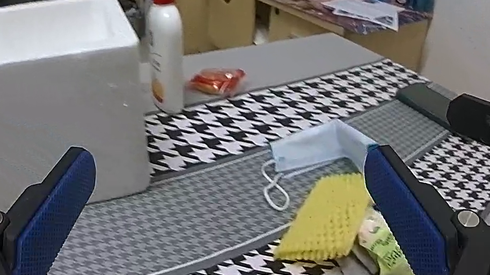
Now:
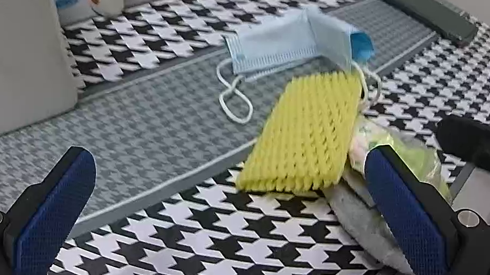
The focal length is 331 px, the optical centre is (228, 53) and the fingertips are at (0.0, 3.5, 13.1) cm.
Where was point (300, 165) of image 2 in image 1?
[322, 242]
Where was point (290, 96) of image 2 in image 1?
[318, 190]
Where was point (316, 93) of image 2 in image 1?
[338, 189]
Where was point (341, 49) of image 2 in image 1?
[360, 156]
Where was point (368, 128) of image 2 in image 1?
[375, 217]
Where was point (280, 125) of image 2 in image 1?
[309, 212]
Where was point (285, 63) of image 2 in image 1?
[317, 163]
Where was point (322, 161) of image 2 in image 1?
[337, 239]
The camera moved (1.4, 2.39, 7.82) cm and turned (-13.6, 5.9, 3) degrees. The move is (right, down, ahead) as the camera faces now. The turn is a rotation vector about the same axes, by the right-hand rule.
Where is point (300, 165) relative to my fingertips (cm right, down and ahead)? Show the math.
Same point in image 1: (322, 242)
Lens distortion: too large to triangulate
Depth by eye ~ 17.7 cm
Right of the camera ~ 4.1 cm
Down from the camera ~ 6.3 cm
From the fingertips = (right, down, depth) - fingertips = (4.1, 6.3, 17.7) - (0.0, 3.5, 13.1) = (4.1, 2.8, 4.6) cm
Would closing now pinch that exact spot? no
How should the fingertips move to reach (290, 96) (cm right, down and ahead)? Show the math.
Same point in image 1: (318, 190)
Lens distortion: too large to triangulate
Depth by eye ~ 24.8 cm
Right of the camera = (x - centre x) * depth / focal length = (290 - 228) * 24.8 / 331 = 4.6 cm
Down from the camera = (y - centre y) * depth / focal length = (96 - 53) * 24.8 / 331 = 3.2 cm
From the fingertips = (right, down, depth) - fingertips = (4.6, 3.2, 24.8) - (0.0, 3.5, 13.1) = (4.6, -0.3, 11.7) cm
Would closing now pinch that exact spot? no
